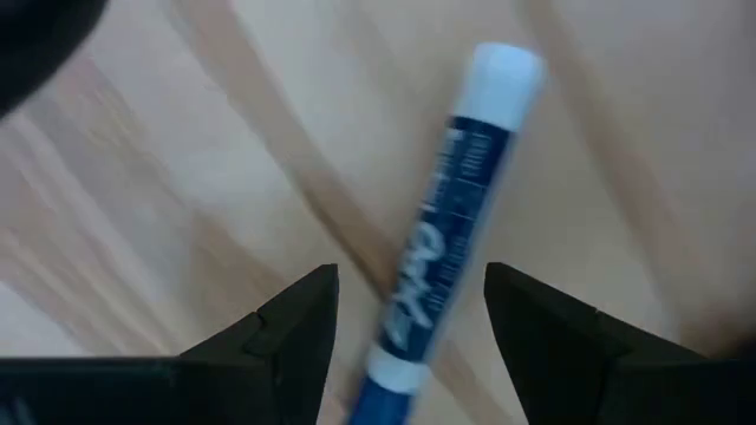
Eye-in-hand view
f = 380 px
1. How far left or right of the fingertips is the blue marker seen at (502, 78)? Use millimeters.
20 mm right
